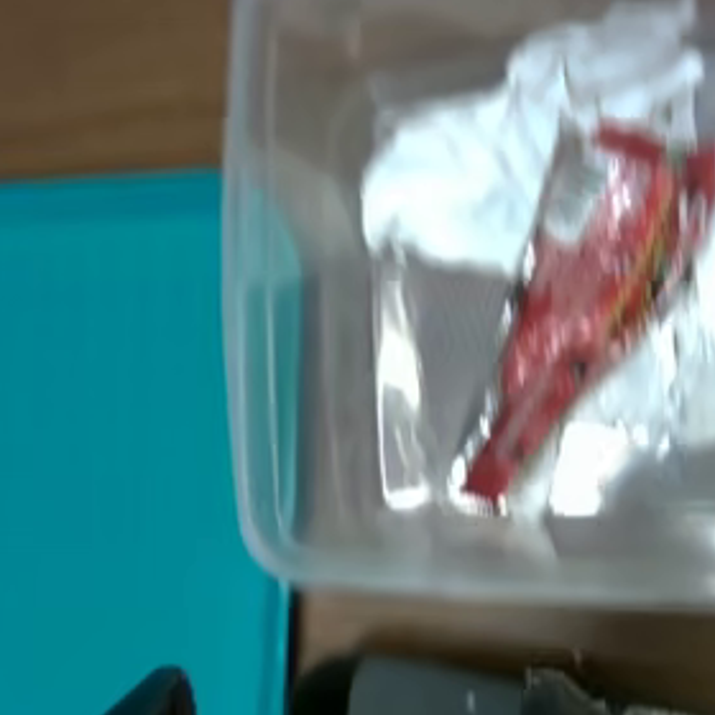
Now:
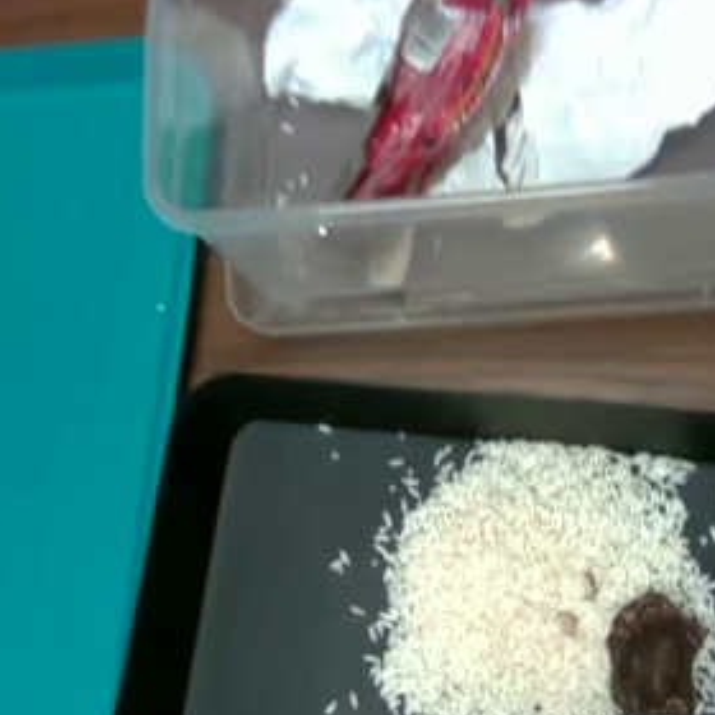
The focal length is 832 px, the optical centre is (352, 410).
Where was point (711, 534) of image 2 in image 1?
out of view
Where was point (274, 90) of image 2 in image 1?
[376, 244]
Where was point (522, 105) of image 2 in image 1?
[698, 284]
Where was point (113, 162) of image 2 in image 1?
[191, 317]
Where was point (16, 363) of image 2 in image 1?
[111, 558]
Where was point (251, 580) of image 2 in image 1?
out of view
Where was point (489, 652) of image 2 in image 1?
out of view
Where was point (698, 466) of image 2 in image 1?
out of view
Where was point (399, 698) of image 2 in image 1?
out of view
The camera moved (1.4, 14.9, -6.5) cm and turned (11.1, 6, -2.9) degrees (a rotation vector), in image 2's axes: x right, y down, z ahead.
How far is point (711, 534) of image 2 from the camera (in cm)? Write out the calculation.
Same point in image 1: out of view, so can't triangulate
Estimated depth: about 30.9 cm
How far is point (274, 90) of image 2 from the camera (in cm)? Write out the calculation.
Same point in image 1: (376, 244)
Lens distortion: small
Without the rotation = (376, 244) rotated by (-11.1, -6, 2.9) degrees = (293, 406)
Parallax in y = 406 - 90 = 316 px
Pixels from centre = 406 - 410 = -4 px
Depth = (focal length * move down - pixels from centre * move ahead) / parallax = (832 * 14.9 - (-4) * (-6.5)) / 316 = (12396.8 - 26) / 316 = 12370.8 / 316 = 39.1 cm
